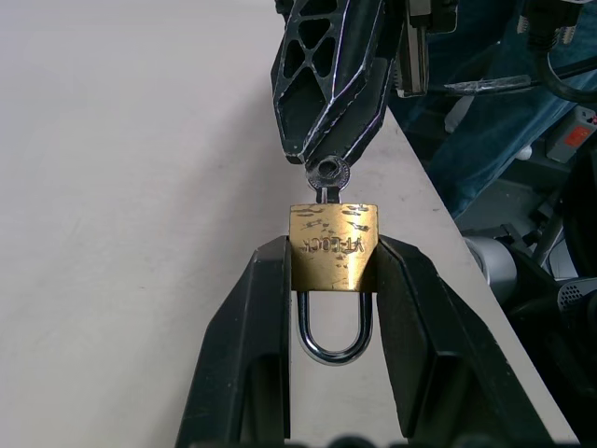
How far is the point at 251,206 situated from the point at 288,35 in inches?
5.15

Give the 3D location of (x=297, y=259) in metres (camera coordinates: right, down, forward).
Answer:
(0.000, 0.008, 0.093)

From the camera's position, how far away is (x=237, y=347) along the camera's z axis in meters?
0.06

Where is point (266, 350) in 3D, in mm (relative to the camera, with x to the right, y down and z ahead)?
(-5, 21, 61)

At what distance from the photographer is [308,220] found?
0.09 m

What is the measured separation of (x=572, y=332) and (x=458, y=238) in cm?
11.7

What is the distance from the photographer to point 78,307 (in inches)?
6.62

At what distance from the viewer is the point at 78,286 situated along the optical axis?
6.87 inches

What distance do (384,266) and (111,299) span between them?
141mm

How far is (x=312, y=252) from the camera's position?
3.61 inches

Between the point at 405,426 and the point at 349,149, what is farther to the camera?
the point at 349,149

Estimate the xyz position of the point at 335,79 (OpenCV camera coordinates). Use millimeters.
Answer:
(9, -36, 90)

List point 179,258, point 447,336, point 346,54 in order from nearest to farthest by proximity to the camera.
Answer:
1. point 447,336
2. point 346,54
3. point 179,258

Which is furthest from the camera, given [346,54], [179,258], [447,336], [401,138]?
[401,138]

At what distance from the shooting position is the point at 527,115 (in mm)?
647

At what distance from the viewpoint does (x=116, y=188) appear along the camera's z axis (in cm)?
21.5

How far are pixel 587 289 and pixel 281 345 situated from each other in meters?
0.32

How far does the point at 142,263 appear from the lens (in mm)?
185

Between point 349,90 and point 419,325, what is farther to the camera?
point 349,90

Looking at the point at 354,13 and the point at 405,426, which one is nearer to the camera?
the point at 405,426

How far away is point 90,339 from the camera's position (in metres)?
0.16

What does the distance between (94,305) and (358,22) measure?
160mm

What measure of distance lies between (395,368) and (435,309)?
0.02 m
